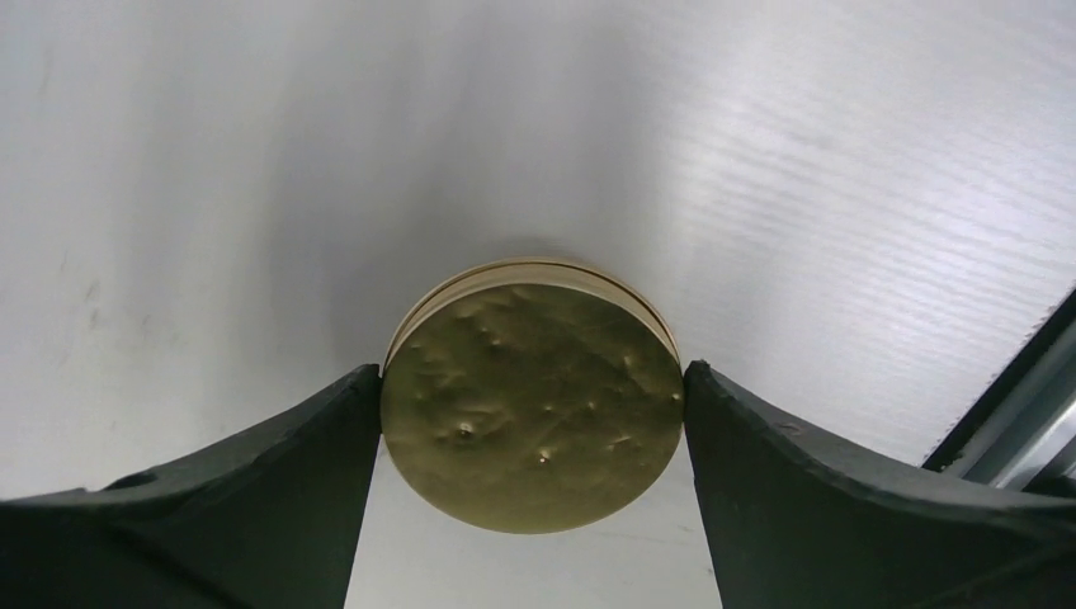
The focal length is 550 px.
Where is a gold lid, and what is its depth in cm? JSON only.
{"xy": [532, 390], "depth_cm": 13.2}
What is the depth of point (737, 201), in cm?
13.9
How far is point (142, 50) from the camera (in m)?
0.130
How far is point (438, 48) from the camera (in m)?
0.127
